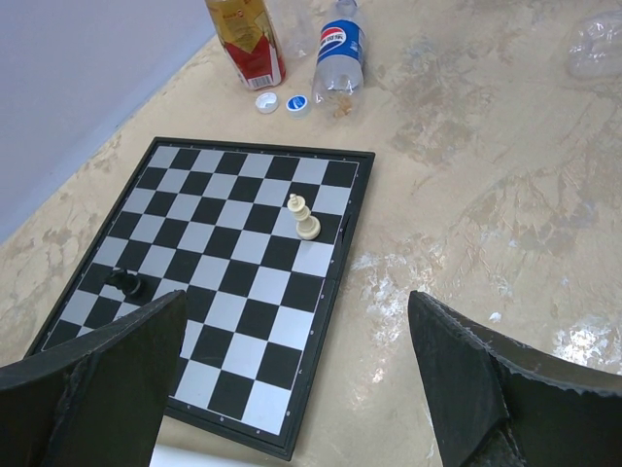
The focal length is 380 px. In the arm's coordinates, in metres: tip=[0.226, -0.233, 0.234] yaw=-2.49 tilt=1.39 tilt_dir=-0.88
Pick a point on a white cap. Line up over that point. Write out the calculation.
White cap: pixel (266, 102)
Spot straight below the gripper: (368, 390)
Error right in the image ≈ -0.112 m
Error up in the image ≈ 0.383 m
Image right, in the arm's axes = (cos(yaw), sin(yaw)) = (cos(-2.49), sin(-2.49)) = (-0.795, -0.606)
Image up, in the arm's axes = (-sin(yaw), cos(yaw)) = (0.606, -0.795)
Move = error right × image right + error up × image up = -0.112 × (-0.795, -0.606) + 0.383 × (0.606, -0.795) = (0.321, -0.237) m
Goal = tip + move = (0.226, -0.233) + (0.321, -0.237) = (0.547, -0.470) m
Length of the move = √(0.321² + (-0.237)²) = 0.399 m
Lined up already (within 0.02 m)? 0.399 ≥ 0.02, so no
